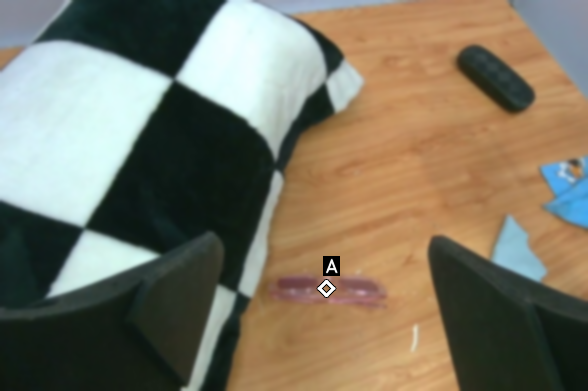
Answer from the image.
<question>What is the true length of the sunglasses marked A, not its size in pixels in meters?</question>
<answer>0.14</answer>
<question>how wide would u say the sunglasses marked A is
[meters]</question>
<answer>0.03</answer>
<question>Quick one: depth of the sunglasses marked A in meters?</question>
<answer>0.46</answer>
